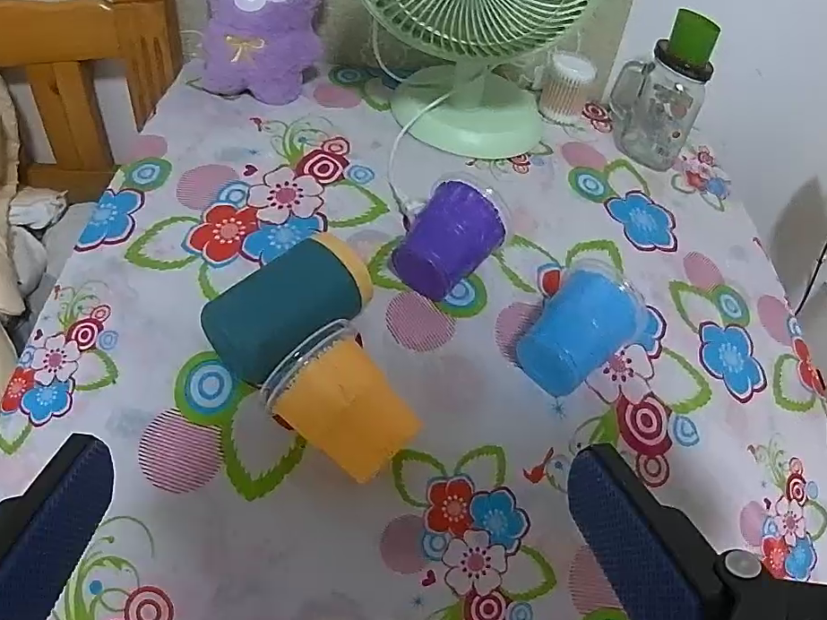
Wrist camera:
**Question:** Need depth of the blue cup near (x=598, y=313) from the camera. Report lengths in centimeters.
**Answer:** 34.5 centimeters

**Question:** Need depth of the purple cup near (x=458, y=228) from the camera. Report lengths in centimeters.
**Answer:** 39.6 centimeters

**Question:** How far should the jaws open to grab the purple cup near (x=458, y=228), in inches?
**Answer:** 2.3 inches

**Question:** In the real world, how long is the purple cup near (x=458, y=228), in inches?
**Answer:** 3.8 inches

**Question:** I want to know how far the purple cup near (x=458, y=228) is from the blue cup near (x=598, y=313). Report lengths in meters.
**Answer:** 0.119 meters

